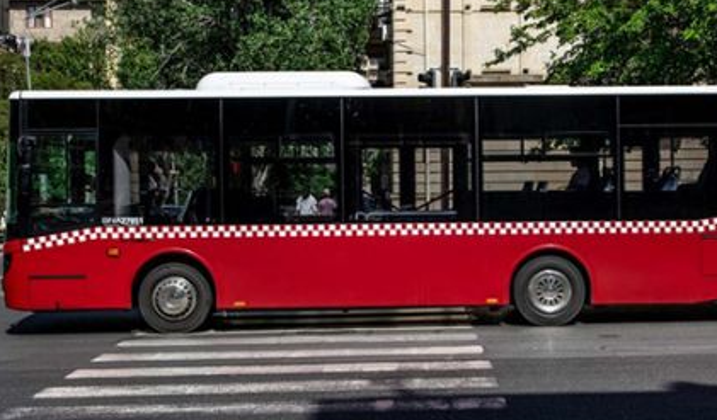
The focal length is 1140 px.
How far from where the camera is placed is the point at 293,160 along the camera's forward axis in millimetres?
13608

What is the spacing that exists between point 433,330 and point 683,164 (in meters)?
3.59

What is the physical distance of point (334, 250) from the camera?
13520 mm

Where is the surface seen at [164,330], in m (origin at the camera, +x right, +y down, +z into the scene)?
(-2.32, 1.44, 13.83)

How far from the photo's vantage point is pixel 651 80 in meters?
21.2

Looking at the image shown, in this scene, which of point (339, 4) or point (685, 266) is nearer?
point (685, 266)

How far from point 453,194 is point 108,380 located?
4851mm

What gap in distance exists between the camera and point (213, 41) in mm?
32194

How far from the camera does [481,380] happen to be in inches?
398

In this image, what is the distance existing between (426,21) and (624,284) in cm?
2188

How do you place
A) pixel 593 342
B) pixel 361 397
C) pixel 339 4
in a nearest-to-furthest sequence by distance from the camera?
pixel 361 397 → pixel 593 342 → pixel 339 4

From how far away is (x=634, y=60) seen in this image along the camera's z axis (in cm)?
2097

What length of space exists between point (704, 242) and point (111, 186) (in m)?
7.08

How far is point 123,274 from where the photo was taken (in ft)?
44.7

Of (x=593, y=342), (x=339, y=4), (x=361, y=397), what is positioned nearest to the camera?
(x=361, y=397)

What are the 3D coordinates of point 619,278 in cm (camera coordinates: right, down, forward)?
(312, 82, 1354)

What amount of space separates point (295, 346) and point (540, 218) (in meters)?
3.29

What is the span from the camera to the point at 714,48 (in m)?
20.5

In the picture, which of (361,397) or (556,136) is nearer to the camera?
(361,397)

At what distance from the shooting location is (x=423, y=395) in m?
9.45

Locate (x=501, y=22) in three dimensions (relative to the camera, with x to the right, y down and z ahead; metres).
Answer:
(4.29, -5.62, 33.86)

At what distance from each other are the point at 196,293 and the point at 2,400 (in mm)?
4179

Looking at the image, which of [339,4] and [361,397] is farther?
[339,4]
